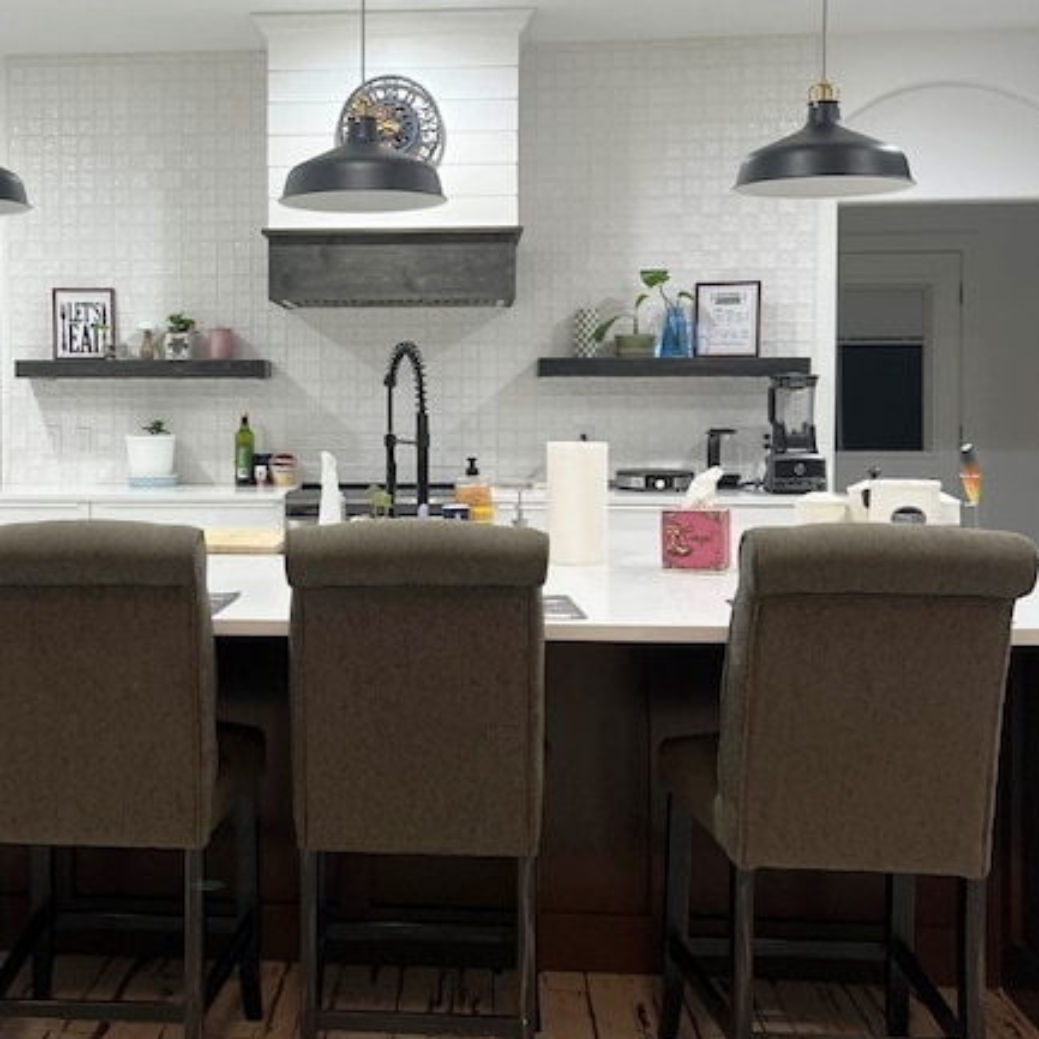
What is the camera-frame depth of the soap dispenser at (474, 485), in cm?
364.1
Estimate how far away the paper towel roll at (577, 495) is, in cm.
332.0
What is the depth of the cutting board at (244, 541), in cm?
359.3
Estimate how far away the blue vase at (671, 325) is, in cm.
569.9
